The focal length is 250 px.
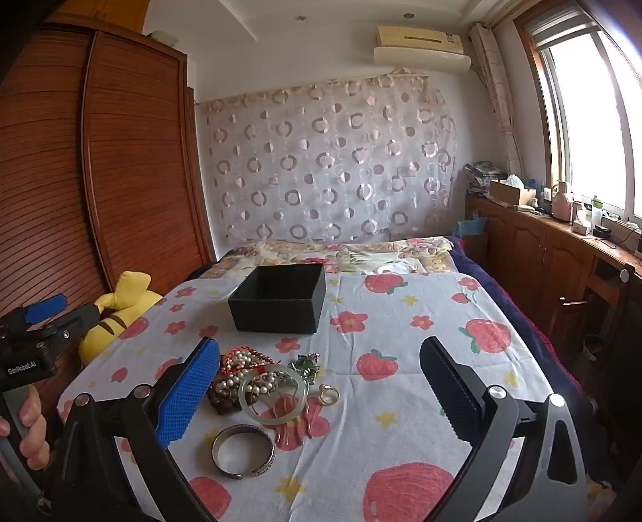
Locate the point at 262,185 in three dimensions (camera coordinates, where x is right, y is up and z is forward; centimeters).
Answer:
(-53.5, 78.9, 216.0)

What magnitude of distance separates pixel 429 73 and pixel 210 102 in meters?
2.11

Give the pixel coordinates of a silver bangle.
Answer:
[243,450]

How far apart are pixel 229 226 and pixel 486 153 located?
2639 mm

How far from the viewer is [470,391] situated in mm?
62

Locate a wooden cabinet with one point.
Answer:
(554, 257)

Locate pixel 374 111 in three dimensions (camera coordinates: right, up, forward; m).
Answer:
(0.475, 1.379, 1.778)

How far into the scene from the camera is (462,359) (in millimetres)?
258

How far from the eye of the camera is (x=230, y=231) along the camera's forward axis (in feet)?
7.76

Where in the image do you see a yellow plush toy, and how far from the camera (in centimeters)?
[116, 309], 60.9 centimeters

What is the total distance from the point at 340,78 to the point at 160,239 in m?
1.93

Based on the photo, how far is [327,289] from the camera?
0.47 meters

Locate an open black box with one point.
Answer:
(278, 299)

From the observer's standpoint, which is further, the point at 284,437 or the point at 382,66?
the point at 382,66

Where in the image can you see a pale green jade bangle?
(275, 396)

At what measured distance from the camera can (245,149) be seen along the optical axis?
79.88 inches

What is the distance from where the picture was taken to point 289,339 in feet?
1.13

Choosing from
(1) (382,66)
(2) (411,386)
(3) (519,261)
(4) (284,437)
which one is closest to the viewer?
(4) (284,437)

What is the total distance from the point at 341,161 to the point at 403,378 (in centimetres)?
205.9

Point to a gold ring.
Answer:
[329, 394]

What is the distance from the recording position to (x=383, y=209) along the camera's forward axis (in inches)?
84.01

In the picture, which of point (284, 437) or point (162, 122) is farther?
point (162, 122)

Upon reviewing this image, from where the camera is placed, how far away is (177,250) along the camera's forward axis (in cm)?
117.7
